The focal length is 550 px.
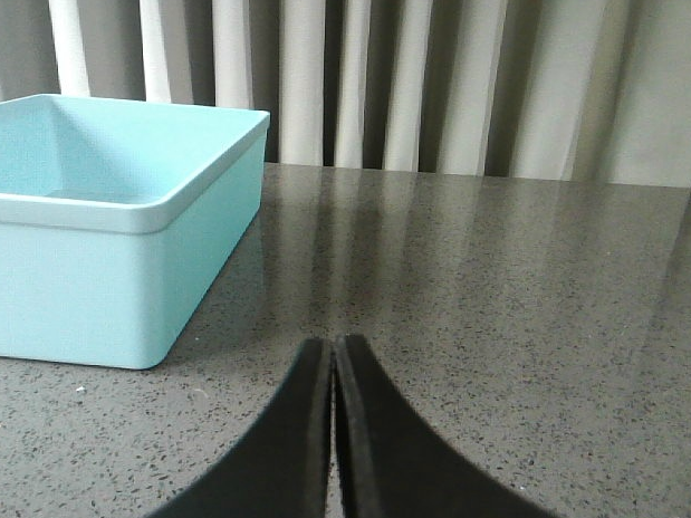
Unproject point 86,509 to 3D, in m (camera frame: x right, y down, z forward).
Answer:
(-0.109, 0.105, 0.238)

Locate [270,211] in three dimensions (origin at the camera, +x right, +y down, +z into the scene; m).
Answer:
(-0.081, -0.051, 0.590)

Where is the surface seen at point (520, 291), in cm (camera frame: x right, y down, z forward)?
(14.1, 2.6, 44.3)

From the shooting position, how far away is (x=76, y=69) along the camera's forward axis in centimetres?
72.3

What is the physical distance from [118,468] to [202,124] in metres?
0.382

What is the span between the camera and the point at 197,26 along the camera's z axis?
72.2cm

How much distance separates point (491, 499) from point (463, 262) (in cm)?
43.7

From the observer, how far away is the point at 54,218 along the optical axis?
0.888 ft

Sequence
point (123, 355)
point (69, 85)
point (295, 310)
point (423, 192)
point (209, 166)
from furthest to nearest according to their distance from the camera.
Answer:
1. point (69, 85)
2. point (423, 192)
3. point (295, 310)
4. point (209, 166)
5. point (123, 355)

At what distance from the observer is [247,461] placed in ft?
0.233

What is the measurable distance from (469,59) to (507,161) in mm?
159

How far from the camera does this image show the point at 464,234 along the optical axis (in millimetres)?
553

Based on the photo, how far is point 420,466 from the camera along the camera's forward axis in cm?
7.0

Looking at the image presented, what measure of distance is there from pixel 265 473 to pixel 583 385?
31.1 cm

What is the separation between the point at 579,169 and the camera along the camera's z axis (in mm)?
764

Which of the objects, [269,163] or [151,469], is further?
[269,163]

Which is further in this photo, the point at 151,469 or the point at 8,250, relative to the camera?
the point at 8,250

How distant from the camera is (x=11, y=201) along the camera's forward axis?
26.5cm

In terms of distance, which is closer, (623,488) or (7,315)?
(623,488)

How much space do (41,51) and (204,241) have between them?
1.876 ft

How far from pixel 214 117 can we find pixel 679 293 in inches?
17.81

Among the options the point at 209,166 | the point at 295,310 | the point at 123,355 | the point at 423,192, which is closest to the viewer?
the point at 123,355

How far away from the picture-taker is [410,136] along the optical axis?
75.1cm
